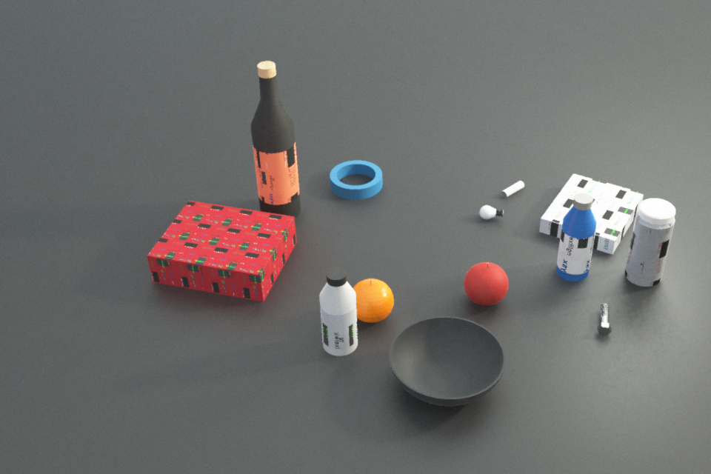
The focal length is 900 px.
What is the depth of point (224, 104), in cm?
202.9
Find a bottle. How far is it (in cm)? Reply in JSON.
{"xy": [577, 239], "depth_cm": 145.6}
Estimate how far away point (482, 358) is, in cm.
135.1
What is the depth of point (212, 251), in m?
1.507
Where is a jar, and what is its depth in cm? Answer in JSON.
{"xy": [649, 242], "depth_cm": 143.1}
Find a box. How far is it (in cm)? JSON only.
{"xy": [223, 250], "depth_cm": 150.8}
